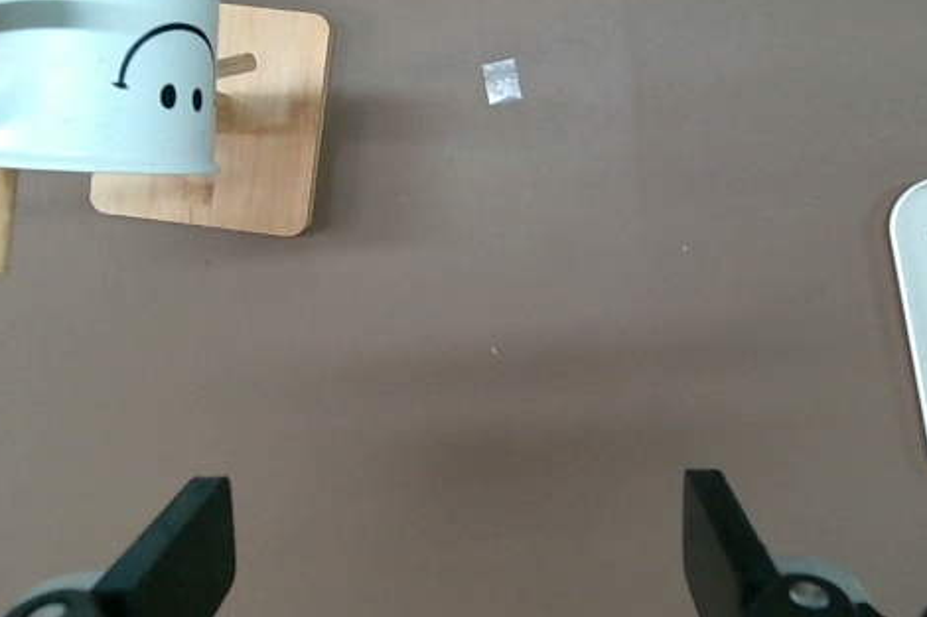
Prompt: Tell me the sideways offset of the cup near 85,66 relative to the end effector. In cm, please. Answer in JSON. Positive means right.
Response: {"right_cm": -14.7}

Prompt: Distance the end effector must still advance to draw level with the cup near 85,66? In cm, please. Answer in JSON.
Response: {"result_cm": 12.5}

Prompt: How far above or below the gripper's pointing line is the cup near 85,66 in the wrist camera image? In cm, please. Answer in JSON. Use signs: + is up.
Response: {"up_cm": 10.2}

